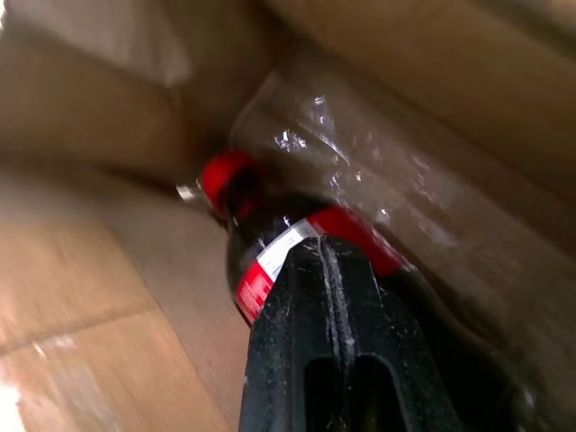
Tell me whether pixel column 411, row 316 is closer to the camera than pixel column 280, row 237.
a) Yes
b) No
=> a
What distance separates pixel column 327, row 288 from the camera?
a) 70 mm
b) 142 mm
=> a
how far pixel column 411, row 316 from pixel column 300, row 239
a) 26 mm
b) 54 mm
=> b
From the camera, how far is pixel column 376, row 341?
a) 59 mm
b) 6 mm
c) 13 mm
d) 28 mm
=> a
Tell me the distance from the viewpoint to pixel column 300, row 239.
a) 118 mm
b) 180 mm
=> a
How far is pixel column 339, row 281 from me, looking through this camera?
a) 71 mm
b) 129 mm
=> a
